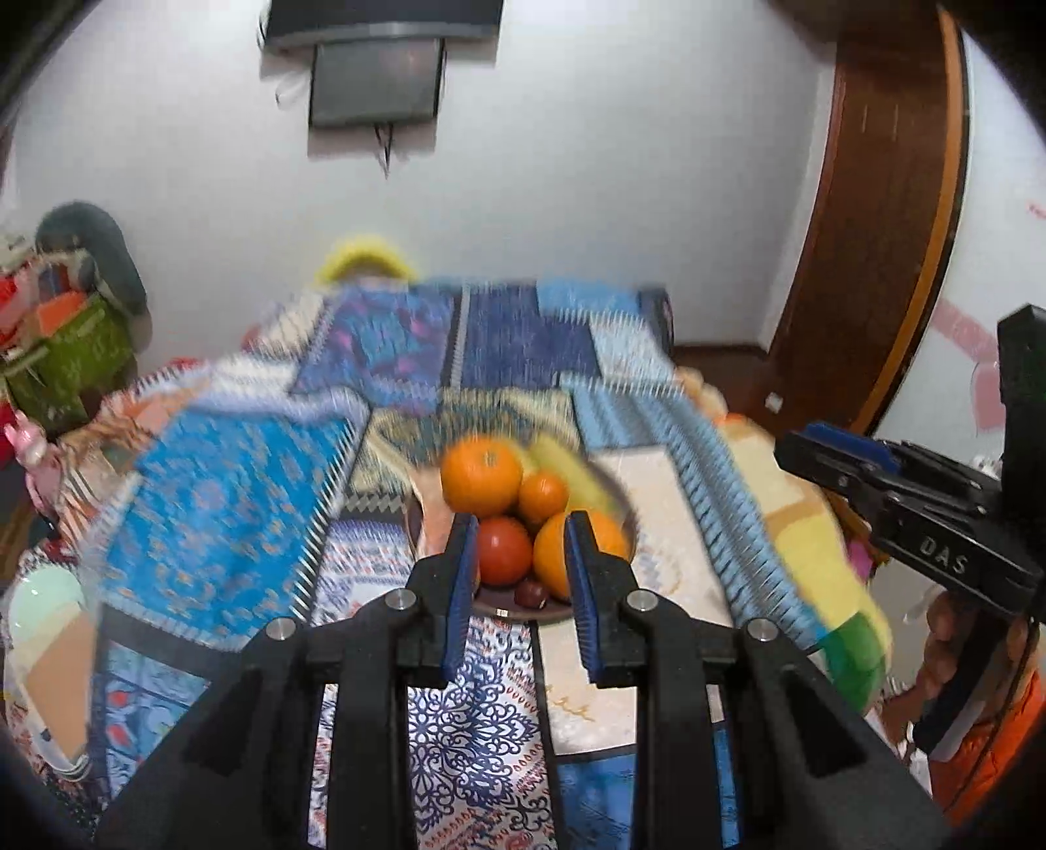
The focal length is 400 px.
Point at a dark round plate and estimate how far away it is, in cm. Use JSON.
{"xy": [499, 603], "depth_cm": 26.1}
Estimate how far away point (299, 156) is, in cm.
89.1
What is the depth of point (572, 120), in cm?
107.9
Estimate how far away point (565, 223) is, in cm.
132.2
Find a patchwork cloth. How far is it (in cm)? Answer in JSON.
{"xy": [288, 482], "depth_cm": 32.1}
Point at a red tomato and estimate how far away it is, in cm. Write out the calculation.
Pixel: (506, 550)
Opposite edges: (505, 516), (505, 585)
Size in pixels = 585 - 516 = 69 px
Physical size ≈ 4.9 cm
Distance = focal length · physical size / size in pixels = 400 · 4.9 / 69 = 28.4 cm
